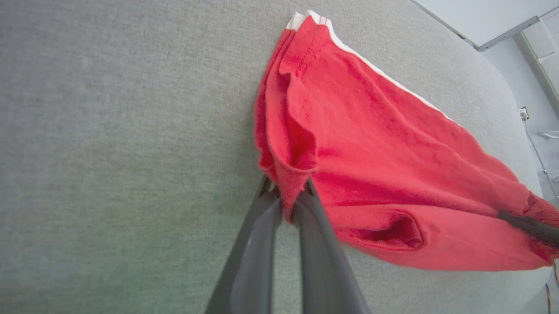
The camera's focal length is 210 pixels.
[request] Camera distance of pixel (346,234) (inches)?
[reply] 5.4 inches.
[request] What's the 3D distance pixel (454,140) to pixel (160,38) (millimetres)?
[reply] 270 millimetres.
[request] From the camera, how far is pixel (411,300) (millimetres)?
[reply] 171 millimetres.
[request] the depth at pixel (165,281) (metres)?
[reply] 0.101 metres.
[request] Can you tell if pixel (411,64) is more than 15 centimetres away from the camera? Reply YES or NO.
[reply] YES.
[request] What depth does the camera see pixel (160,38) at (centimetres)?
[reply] 12.0 centimetres.
